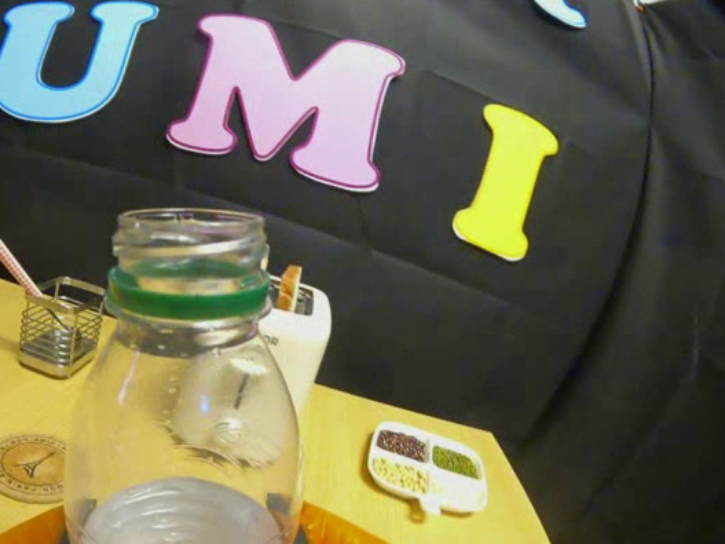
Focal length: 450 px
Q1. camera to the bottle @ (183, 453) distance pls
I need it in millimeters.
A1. 80 mm

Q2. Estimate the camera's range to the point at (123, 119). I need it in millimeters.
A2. 643 mm

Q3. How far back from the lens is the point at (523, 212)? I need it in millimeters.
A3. 777 mm

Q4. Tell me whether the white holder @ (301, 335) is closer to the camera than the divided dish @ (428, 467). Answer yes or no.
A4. yes

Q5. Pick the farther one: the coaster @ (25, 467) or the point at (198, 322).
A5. the coaster @ (25, 467)

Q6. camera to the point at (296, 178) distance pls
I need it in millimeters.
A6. 702 mm

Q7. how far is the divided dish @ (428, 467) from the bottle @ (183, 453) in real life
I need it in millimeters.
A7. 443 mm

